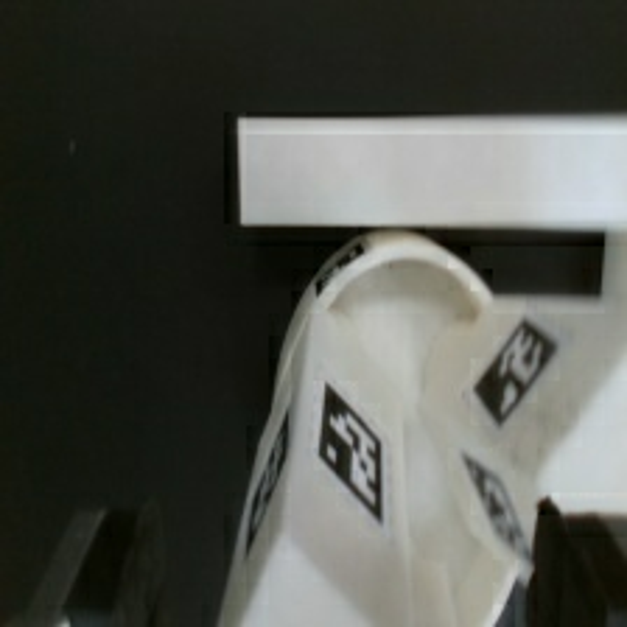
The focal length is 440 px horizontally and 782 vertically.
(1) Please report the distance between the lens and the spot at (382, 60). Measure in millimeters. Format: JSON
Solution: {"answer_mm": 175}
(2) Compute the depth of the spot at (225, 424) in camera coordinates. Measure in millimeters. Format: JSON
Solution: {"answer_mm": 188}
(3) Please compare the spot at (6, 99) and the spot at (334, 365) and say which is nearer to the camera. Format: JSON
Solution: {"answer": "spot at (334, 365)"}
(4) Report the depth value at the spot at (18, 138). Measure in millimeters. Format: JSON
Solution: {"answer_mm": 172}
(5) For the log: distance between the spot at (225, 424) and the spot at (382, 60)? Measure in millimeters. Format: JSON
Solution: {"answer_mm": 106}
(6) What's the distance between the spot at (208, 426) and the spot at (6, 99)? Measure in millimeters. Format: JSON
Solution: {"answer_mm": 106}
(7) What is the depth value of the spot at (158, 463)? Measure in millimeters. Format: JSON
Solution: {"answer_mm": 188}
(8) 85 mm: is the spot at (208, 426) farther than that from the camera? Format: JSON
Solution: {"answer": true}
